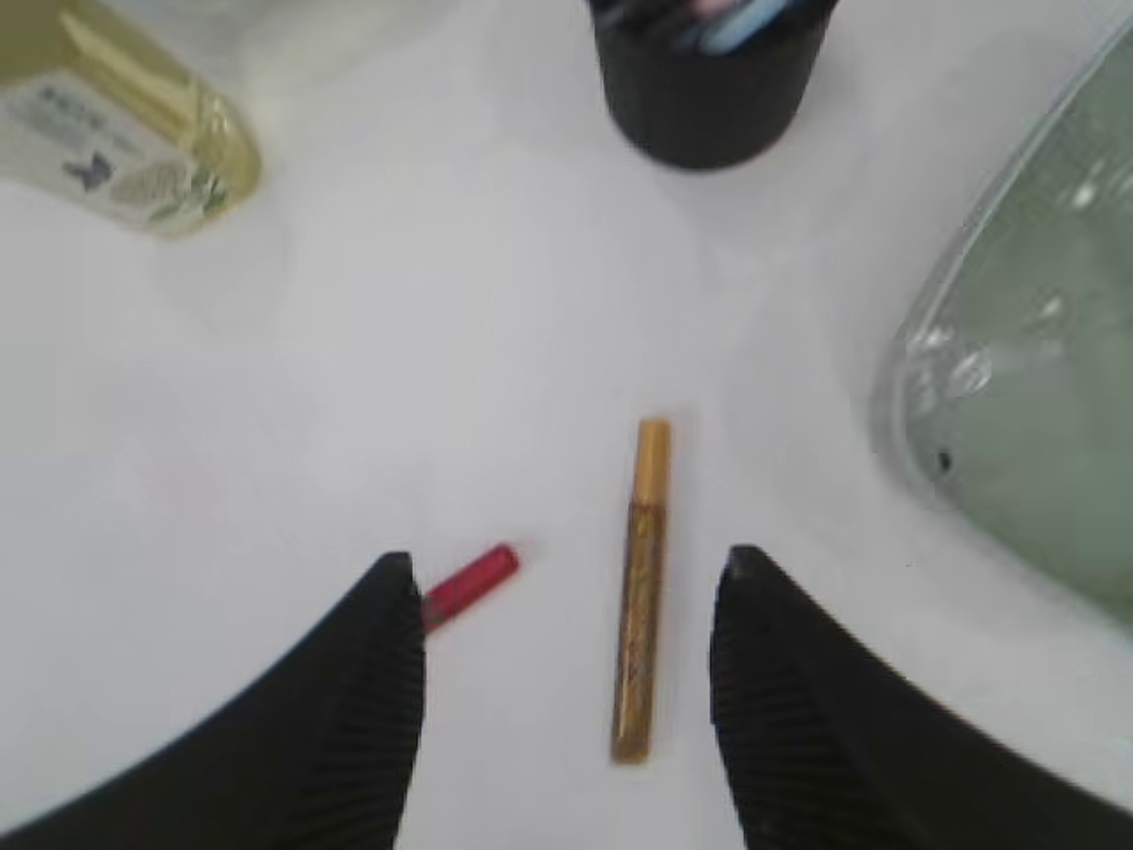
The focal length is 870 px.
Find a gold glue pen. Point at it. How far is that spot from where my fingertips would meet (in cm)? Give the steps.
Where the fingertips would meet: pixel (562, 574), depth ≈ 12.1 cm
Gold glue pen: pixel (638, 590), depth ≈ 31.7 cm
Ahead = object depth − fingertip depth = 31.7 − 12.1 = 19.6 cm
Right of the fingertips ≈ 2.6 cm
Down from the fingertips ≈ 4.7 cm
Straight-line distance = √(ahead² + right² + down²) = √(19.6² + 2.6² + 4.7²) = 20.3 cm
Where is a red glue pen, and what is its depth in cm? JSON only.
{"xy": [470, 587], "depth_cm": 32.8}
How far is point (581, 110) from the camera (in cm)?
35.2
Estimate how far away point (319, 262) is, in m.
0.358
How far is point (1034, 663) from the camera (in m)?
0.311
